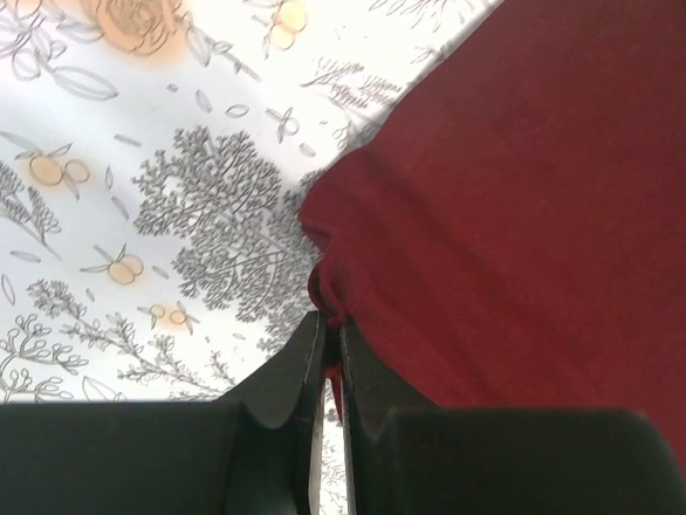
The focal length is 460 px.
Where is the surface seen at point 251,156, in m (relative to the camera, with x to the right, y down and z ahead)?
(-0.035, -0.038, 0.175)

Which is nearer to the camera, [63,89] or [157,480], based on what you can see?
[157,480]

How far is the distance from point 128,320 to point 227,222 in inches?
2.56

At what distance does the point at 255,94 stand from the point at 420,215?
80mm

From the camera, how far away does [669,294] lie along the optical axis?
0.743 feet

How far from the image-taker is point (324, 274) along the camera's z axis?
169mm

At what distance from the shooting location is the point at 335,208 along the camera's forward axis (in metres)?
0.186

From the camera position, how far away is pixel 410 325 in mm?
213

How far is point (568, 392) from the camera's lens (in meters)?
0.246

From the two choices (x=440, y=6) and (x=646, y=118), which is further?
(x=646, y=118)

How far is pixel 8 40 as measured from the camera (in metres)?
0.149

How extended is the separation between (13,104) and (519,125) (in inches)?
7.28

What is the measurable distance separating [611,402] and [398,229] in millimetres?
167

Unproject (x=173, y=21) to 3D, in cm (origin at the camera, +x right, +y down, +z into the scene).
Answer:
(-5.6, -7.9, 15.3)

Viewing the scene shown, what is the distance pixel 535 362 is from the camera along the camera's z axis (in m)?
0.234

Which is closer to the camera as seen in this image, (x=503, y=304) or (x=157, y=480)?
(x=157, y=480)

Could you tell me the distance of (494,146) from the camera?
18.3 cm

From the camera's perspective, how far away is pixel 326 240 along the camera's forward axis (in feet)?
0.622

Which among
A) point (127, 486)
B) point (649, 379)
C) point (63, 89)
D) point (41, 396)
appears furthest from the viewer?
point (649, 379)

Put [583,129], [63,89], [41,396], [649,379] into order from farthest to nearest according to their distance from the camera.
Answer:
[649,379], [41,396], [583,129], [63,89]

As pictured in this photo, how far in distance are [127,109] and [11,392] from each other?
0.148 m

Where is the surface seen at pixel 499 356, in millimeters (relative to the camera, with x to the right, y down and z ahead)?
(78, 49, 229)

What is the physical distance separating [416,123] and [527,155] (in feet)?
0.159
